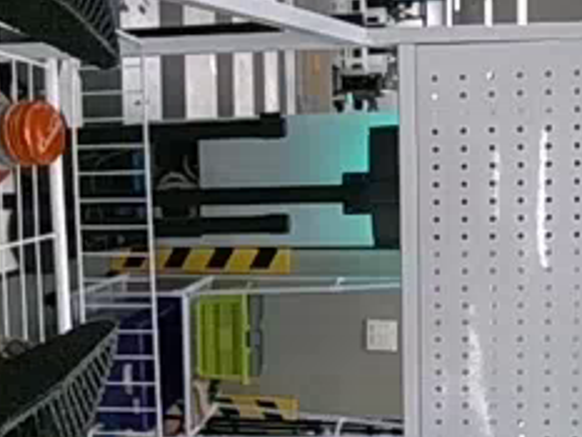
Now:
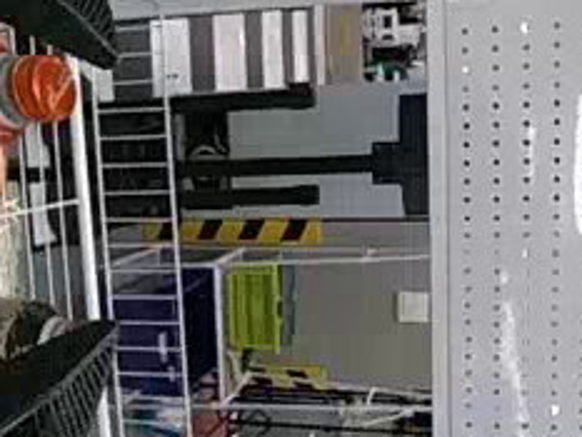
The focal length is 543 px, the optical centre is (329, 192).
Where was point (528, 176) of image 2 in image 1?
[494, 214]
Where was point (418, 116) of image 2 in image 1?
[388, 148]
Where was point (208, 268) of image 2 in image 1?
[176, 297]
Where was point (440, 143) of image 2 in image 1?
[412, 181]
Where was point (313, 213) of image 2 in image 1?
[282, 241]
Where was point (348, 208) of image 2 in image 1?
[318, 237]
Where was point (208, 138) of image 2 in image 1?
[178, 166]
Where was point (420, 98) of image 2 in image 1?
[390, 132]
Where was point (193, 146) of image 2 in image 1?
[162, 173]
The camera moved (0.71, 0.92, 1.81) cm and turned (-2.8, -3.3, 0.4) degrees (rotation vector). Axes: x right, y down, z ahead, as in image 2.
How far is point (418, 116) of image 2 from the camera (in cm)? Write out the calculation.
In image 1: (388, 148)
Lens distortion: small
With the camera's turn undone = (388, 148) rotated by (2.8, 3.3, -0.4) degrees = (420, 120)
Shift in y = 120 - 116 = 4 px, too small to triangulate
Estimated depth ≈ 144.1 cm
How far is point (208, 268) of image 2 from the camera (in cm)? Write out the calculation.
In image 1: (176, 297)
Lens distortion: small
With the camera's turn undone = (176, 297) rotated by (2.8, 3.3, -0.4) degrees = (211, 269)
Shift in x = 211 - 208 = 3 px, too small to triangulate
Estimated depth ≈ 195.3 cm
